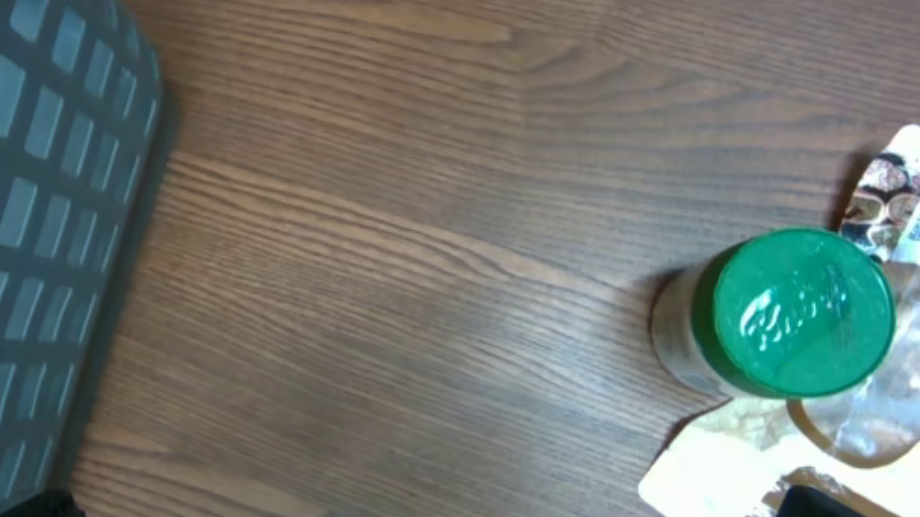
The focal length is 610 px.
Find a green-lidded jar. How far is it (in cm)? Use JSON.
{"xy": [771, 325], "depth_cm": 22.6}
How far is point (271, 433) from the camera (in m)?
0.328
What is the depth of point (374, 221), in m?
0.336
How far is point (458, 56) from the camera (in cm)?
34.2
